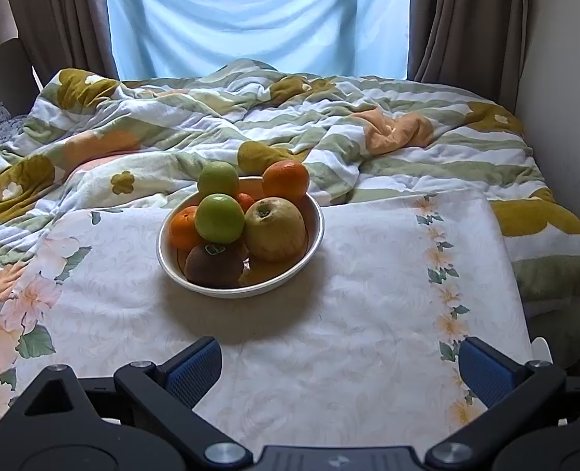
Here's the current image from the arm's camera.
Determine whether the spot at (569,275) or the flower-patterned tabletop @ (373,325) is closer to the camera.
The flower-patterned tabletop @ (373,325).

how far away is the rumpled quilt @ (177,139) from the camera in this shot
101.6 cm.

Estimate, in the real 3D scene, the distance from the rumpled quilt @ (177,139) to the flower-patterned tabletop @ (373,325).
83.8 cm.

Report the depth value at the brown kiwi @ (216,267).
39.1 cm.

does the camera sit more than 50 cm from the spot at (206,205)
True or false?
False.

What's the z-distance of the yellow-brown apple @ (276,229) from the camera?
40.5 cm.

